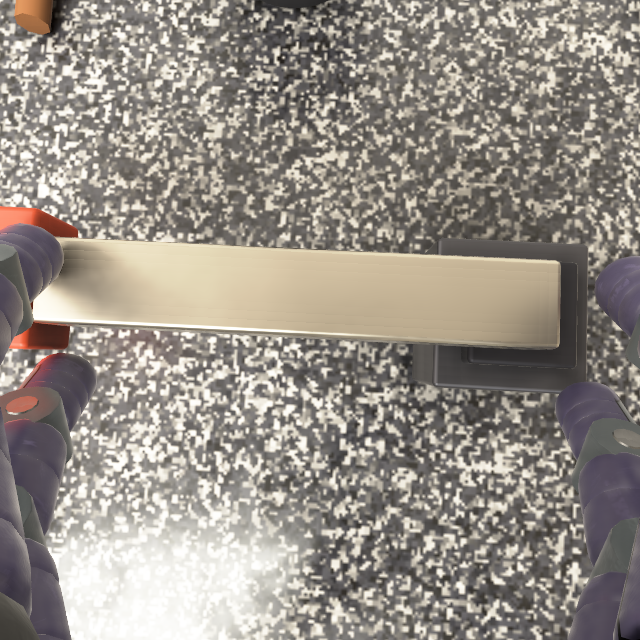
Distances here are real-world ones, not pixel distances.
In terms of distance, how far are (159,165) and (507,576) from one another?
26.7 cm

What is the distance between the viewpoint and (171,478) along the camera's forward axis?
0.775ft

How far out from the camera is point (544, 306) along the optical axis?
0.148 m

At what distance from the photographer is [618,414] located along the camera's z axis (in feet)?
0.471

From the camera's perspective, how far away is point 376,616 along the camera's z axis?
0.754 feet

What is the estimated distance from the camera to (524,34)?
0.249 metres

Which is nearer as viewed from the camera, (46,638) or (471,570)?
(46,638)

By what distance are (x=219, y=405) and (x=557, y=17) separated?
10.41 inches

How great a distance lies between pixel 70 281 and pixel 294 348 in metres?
0.113

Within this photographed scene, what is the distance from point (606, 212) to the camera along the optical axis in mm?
241

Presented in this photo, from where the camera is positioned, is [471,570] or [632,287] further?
[471,570]

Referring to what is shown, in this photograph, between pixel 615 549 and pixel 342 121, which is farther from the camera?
pixel 342 121

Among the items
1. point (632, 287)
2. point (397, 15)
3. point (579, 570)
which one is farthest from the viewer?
point (397, 15)

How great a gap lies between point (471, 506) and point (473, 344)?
121mm

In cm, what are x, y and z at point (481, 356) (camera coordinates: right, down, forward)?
(5.9, 1.3, 17.6)

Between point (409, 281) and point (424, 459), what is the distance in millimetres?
119

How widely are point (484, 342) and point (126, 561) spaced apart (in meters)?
0.202

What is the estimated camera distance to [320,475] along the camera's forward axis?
235mm

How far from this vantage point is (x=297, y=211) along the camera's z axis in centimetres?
24.4

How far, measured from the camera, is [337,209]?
0.801ft

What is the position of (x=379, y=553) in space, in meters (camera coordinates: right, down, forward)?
(0.029, 0.113, 0.232)

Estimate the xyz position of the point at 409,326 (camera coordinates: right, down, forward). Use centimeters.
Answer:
(2.8, 0.2, 14.8)

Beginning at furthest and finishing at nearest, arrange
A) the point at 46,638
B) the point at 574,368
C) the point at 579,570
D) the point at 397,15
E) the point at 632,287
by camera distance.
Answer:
the point at 397,15, the point at 579,570, the point at 574,368, the point at 632,287, the point at 46,638
